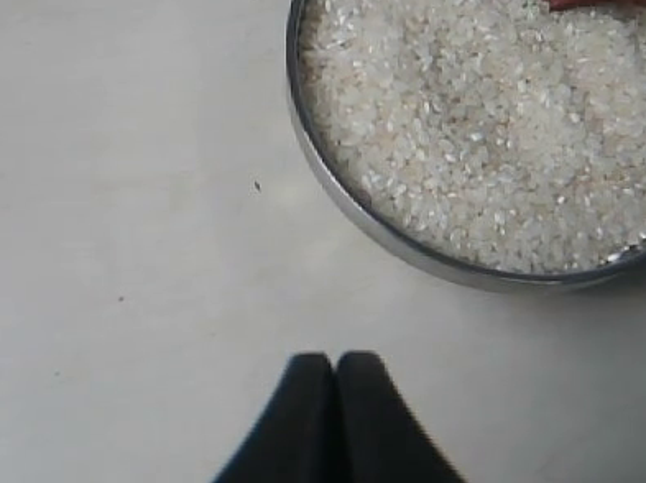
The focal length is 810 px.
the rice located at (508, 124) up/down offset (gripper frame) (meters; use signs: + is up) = 0.008
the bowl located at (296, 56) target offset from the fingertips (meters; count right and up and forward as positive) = (-0.010, 0.029, 0.131)
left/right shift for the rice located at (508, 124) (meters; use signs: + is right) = 0.054
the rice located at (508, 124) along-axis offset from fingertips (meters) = 0.135
